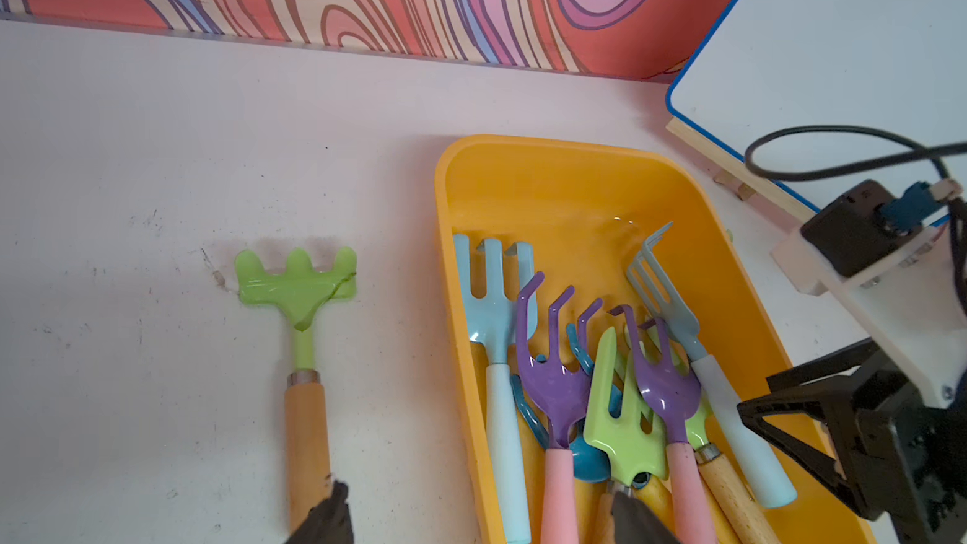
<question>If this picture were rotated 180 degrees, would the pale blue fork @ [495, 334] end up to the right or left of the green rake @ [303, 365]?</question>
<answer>left</answer>
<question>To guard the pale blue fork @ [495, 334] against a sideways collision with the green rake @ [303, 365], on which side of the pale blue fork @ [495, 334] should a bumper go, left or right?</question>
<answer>left</answer>
